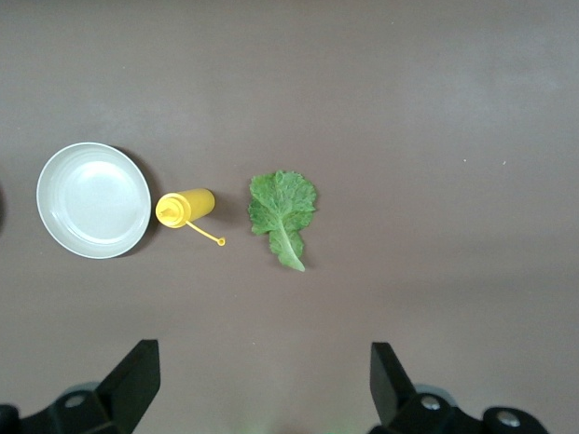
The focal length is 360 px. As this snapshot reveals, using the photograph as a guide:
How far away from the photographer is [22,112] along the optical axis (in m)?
0.62

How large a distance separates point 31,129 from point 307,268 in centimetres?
53.6

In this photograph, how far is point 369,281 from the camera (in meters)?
0.64

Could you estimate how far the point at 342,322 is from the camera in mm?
649

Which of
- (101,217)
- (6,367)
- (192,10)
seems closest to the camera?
(192,10)

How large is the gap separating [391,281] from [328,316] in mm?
127

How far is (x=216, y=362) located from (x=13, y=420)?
0.61 m

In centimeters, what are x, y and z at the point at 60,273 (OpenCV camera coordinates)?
(-42.3, 10.4, 66.3)

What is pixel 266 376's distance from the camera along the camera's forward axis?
67.3 centimetres

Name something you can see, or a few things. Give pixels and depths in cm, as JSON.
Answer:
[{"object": "lettuce leaf", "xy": [282, 212], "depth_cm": 59.8}]

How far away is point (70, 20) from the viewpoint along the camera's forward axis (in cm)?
59.0

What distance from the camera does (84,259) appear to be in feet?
2.15

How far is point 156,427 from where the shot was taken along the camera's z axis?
0.70m

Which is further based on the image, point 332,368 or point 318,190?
point 332,368

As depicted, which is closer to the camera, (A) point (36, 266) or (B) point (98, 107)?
(B) point (98, 107)

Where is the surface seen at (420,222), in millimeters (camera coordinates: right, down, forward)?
(223, 9, 614)

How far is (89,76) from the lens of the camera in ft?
1.98

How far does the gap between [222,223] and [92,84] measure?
0.32 m
